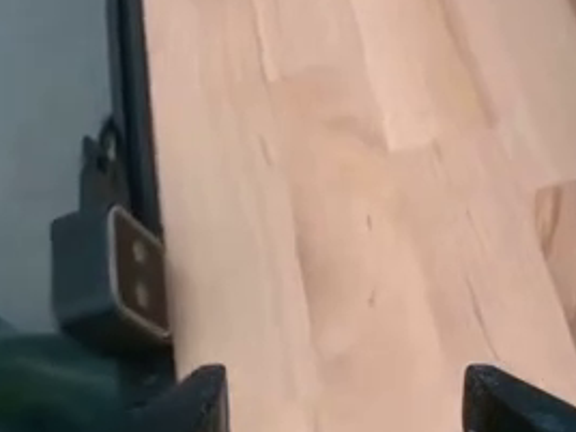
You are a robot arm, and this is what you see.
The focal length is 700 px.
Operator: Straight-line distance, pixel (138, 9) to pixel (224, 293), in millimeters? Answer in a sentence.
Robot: Pixel (138, 9) and pixel (224, 293) are 177 millimeters apart.
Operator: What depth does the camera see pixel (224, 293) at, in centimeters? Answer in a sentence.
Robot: In this image, the depth of pixel (224, 293) is roughly 29.3 centimeters.
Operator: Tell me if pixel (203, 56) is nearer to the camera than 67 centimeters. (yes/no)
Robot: yes
